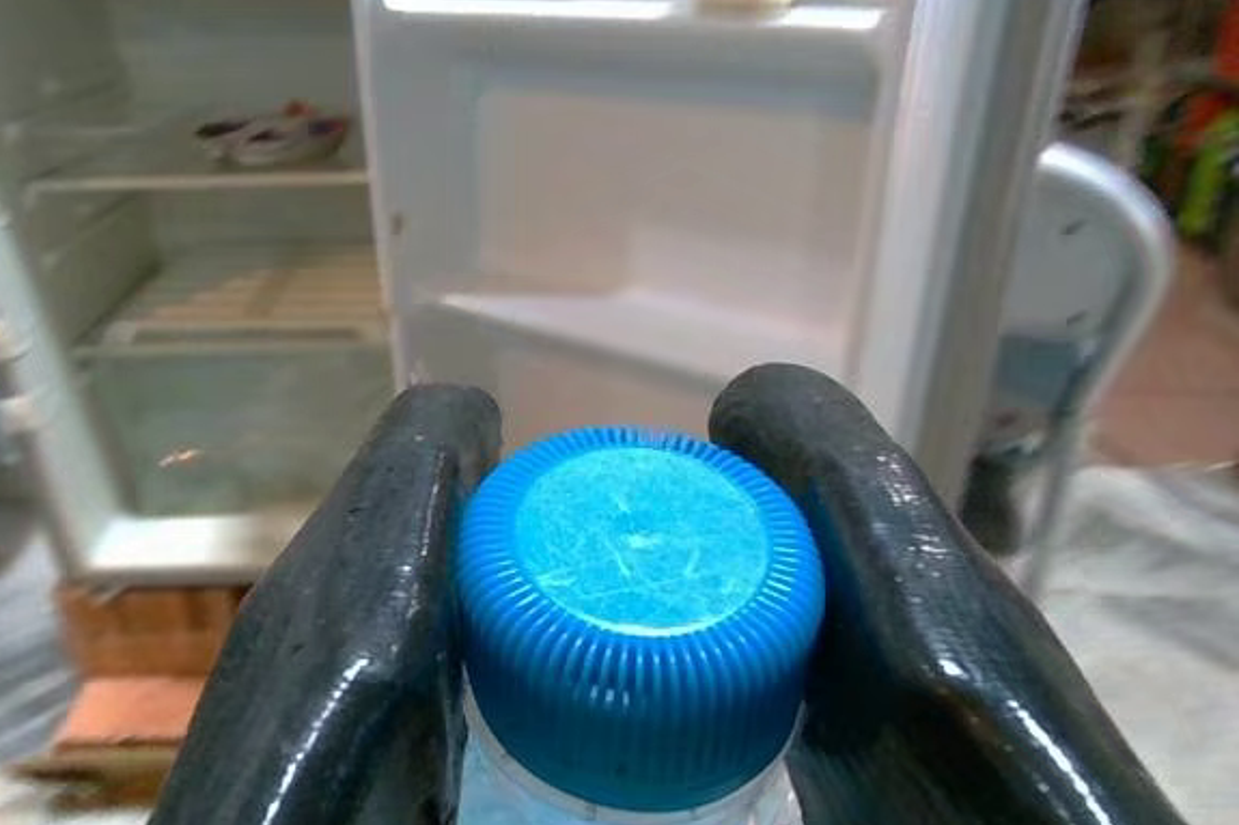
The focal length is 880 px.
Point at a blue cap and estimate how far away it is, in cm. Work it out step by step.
Position in the image: (638, 576)
Edges: (638, 429), (638, 810)
Size in the image = 810 - 429 = 381 px
Real size: about 3.1 cm
Depth = focal length * real size / size in the image = 880 * 3.1 / 381 = 7.2 cm
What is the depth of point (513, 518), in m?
0.07
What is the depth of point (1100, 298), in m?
0.63
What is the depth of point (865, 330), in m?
0.47
